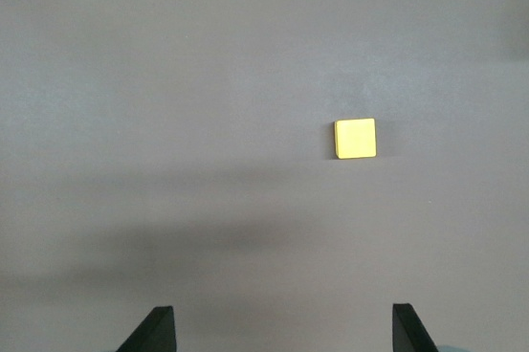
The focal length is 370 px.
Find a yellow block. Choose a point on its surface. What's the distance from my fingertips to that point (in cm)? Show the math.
Where the fingertips would meet: pixel (284, 311), depth: about 16.4 cm
Yellow block: pixel (356, 134), depth: about 48.1 cm
Ahead = object depth - fingertip depth = 48.1 - 16.4 = 31.7 cm
Right of the fingertips: about 7.3 cm
Down from the fingertips: about -11.4 cm
Total distance = sqrt(ahead^2 + right^2 + down^2) = sqrt(31.7^2 + 7.3^2 + (-11.4)^2) = 34.5 cm
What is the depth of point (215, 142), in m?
0.523
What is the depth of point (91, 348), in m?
0.570
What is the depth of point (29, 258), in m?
0.550
